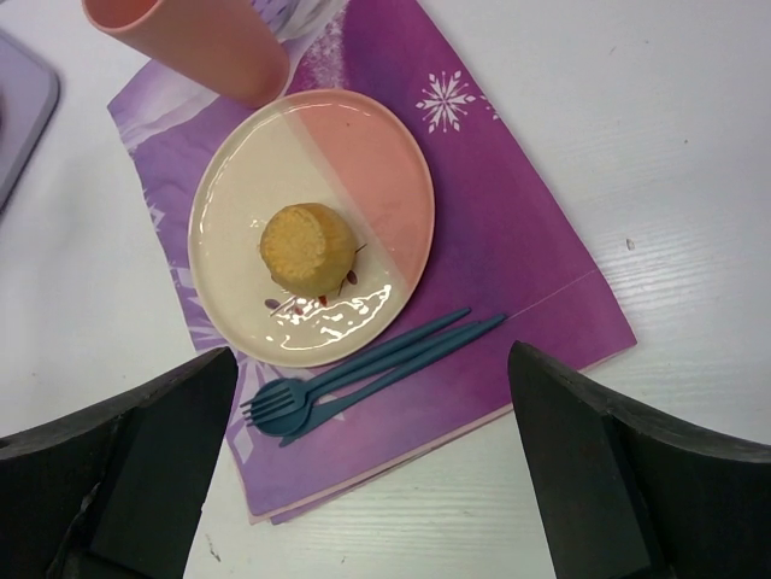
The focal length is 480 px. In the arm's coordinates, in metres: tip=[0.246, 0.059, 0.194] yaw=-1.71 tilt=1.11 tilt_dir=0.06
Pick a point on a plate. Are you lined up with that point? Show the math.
Plate: at (330, 147)
Spot straight below the gripper: (482, 369)
Offset right in the image ≈ -0.101 m
Offset up in the image ≈ 0.166 m
Image right, in the arm's axes = (cos(yaw), sin(yaw)) = (cos(-1.71), sin(-1.71)) = (-0.139, -0.990)
Image up, in the arm's axes = (-sin(yaw), cos(yaw)) = (0.990, -0.139)
Move = offset right × image right + offset up × image up = -0.101 × (-0.139, -0.990) + 0.166 × (0.990, -0.139) = (0.178, 0.077) m
Target = tip + move = (0.246, 0.059) + (0.178, 0.077) = (0.424, 0.136) m
Distance to move = √(0.178² + 0.077²) = 0.194 m
Lined up (within 0.02 m)? 0.194 ≥ 0.02, so no
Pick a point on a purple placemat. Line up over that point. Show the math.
Purple placemat: at (507, 253)
Spot straight below the gripper: (482, 369)
Offset right in the image ≈ 0.021 m
Offset up in the image ≈ 0.071 m
Image right, in the arm's axes = (cos(yaw), sin(yaw)) = (cos(-1.71), sin(-1.71)) = (-0.139, -0.990)
Image up, in the arm's axes = (-sin(yaw), cos(yaw)) = (0.990, -0.139)
Move = offset right × image right + offset up × image up = 0.021 × (-0.139, -0.990) + 0.071 × (0.990, -0.139) = (0.067, -0.031) m
Target = tip + move = (0.246, 0.059) + (0.067, -0.031) = (0.313, 0.028) m
Distance to move = √(0.067² + (-0.031)²) = 0.074 m
Lined up before moving (within 0.02 m)? 0.074 ≥ 0.02, so no
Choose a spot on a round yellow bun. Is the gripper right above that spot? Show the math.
Round yellow bun: at (306, 244)
Spot straight below the gripper: (482, 369)
Offset right in the image ≈ -0.100 m
Offset up in the image ≈ 0.082 m
Image right, in the arm's axes = (cos(yaw), sin(yaw)) = (cos(-1.71), sin(-1.71)) = (-0.139, -0.990)
Image up, in the arm's axes = (-sin(yaw), cos(yaw)) = (0.990, -0.139)
Move = offset right × image right + offset up × image up = -0.100 × (-0.139, -0.990) + 0.082 × (0.990, -0.139) = (0.095, 0.088) m
Target = tip + move = (0.246, 0.059) + (0.095, 0.088) = (0.341, 0.147) m
Distance to move = √(0.095² + 0.088²) = 0.129 m
Lined up (within 0.02 m)? 0.129 ≥ 0.02, so no
